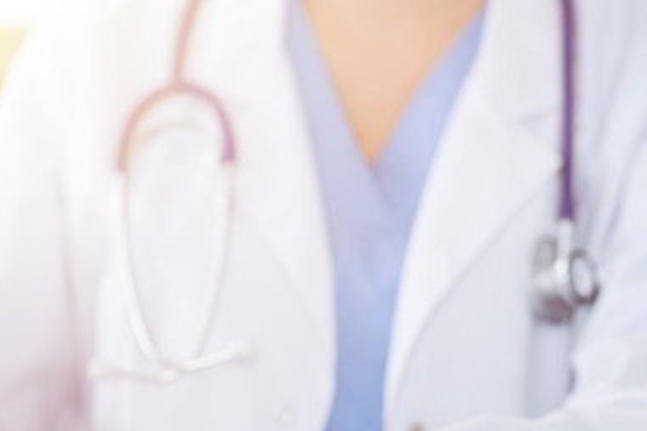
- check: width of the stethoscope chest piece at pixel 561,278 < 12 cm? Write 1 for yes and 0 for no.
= 1
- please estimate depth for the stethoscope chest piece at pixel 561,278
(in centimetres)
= 160.8
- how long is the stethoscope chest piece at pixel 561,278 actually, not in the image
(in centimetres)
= 7.4
